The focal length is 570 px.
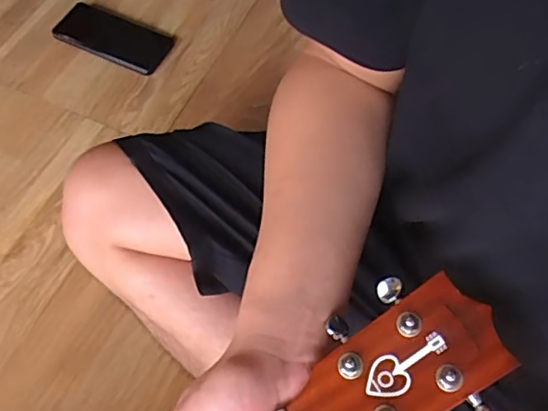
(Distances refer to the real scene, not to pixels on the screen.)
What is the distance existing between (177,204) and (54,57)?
443 millimetres

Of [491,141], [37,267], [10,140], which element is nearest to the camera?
[491,141]

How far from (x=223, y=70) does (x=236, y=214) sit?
15.30 inches

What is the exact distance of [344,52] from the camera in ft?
1.286

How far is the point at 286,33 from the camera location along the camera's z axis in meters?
0.851

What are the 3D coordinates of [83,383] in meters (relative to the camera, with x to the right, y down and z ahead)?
(-0.198, 0.185, 0.596)

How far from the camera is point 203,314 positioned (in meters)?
0.510

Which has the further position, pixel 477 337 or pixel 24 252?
pixel 24 252

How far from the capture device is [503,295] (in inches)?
13.59

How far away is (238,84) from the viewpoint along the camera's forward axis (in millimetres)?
812

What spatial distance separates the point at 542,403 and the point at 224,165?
317mm

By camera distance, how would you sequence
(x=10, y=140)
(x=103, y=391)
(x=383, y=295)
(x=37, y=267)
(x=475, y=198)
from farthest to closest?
(x=10, y=140) → (x=37, y=267) → (x=103, y=391) → (x=383, y=295) → (x=475, y=198)

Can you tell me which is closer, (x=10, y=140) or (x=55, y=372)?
(x=55, y=372)

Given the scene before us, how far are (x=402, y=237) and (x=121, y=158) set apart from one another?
0.880 ft

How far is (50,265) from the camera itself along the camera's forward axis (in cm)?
65.8

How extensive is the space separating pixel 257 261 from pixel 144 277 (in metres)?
0.191

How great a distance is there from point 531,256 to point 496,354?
5.6cm

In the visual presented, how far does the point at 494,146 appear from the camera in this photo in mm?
275

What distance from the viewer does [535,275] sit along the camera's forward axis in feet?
1.022

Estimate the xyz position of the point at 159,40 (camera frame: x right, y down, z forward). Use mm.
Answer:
(-168, -242, 837)

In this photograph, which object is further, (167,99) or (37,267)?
(167,99)

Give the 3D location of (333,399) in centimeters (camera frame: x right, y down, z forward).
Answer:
(3.2, 10.5, 31.0)

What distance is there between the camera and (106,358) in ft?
1.994
